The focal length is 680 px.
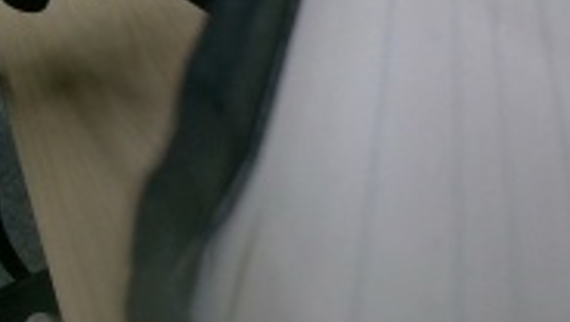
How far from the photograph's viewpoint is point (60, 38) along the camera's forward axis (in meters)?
0.446

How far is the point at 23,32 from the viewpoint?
0.461 metres

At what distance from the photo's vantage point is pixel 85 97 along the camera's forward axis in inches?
15.64

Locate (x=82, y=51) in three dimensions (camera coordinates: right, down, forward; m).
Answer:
(-0.116, -0.065, 0.432)

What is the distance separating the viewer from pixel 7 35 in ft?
1.510

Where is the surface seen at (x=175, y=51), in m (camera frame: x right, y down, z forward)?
(-0.060, -0.064, 0.409)

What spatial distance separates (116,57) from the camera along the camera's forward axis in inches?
16.48

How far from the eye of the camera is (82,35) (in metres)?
0.443

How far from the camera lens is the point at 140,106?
0.380 m

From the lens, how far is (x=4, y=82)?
42.5cm

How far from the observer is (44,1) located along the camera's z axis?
378 millimetres
